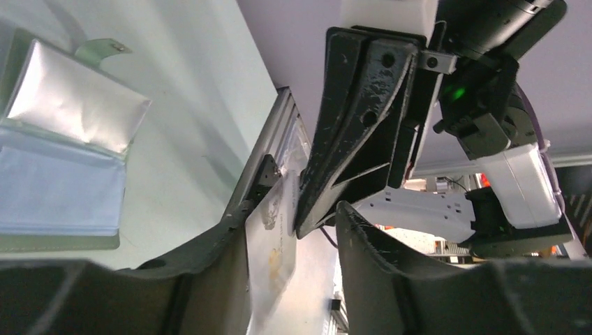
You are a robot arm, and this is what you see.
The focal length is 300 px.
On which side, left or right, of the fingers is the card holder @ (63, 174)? left
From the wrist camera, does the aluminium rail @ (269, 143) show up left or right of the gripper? left
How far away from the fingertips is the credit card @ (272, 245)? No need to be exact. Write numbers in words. one inch
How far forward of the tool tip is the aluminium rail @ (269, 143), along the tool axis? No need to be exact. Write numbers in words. thirteen inches
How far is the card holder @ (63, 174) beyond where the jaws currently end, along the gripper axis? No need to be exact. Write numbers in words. three inches
